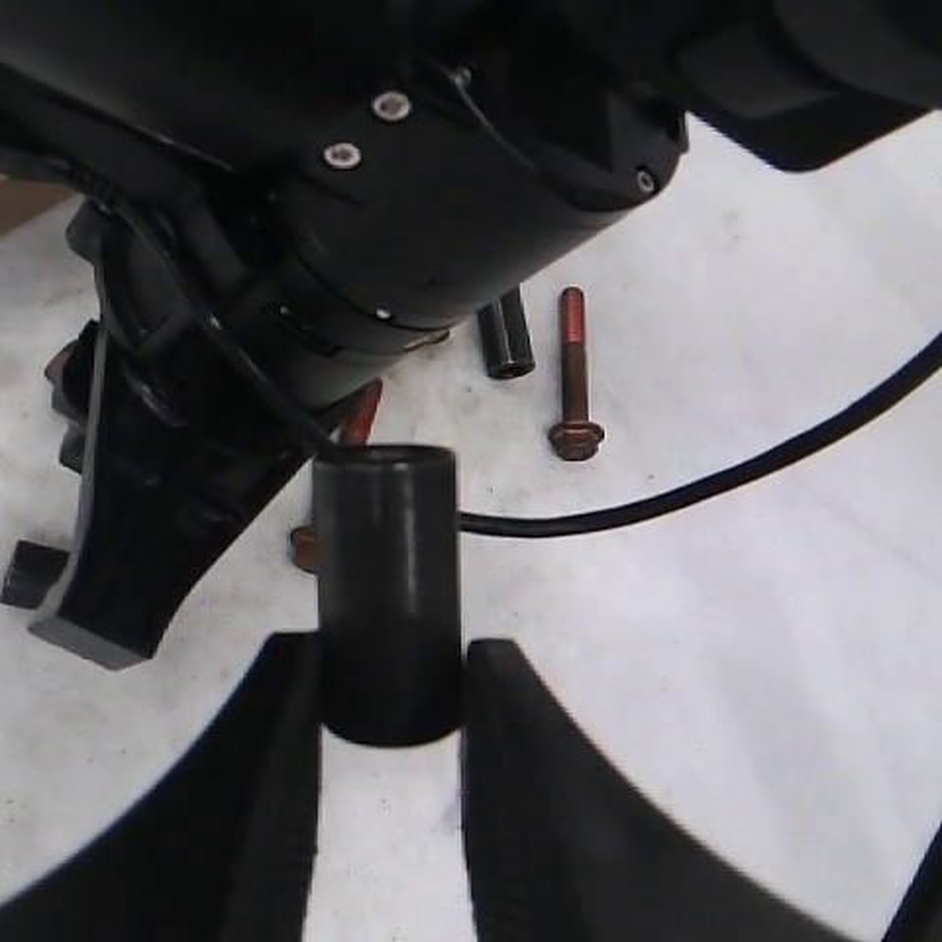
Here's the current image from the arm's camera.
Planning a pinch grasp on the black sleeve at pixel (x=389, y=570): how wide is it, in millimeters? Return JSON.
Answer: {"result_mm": 17}
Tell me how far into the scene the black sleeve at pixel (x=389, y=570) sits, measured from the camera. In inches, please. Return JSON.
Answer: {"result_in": 4.5}
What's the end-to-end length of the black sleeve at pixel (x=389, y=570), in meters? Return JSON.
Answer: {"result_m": 0.035}
